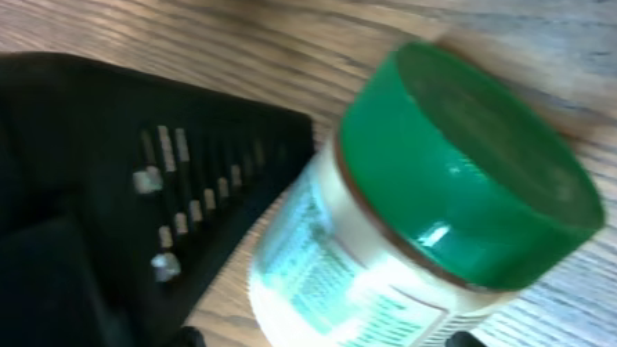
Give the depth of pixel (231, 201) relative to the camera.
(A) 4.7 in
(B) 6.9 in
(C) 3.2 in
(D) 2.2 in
(A)

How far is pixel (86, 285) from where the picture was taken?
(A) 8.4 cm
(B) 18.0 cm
(A)

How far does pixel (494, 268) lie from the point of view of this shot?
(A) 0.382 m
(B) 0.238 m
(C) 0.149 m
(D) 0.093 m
(D)

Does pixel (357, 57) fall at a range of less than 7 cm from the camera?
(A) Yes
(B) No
(B)

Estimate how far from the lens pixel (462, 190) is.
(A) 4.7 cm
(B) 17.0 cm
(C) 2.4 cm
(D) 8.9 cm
(D)

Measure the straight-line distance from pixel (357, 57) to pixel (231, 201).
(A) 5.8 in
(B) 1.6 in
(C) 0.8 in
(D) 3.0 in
(D)

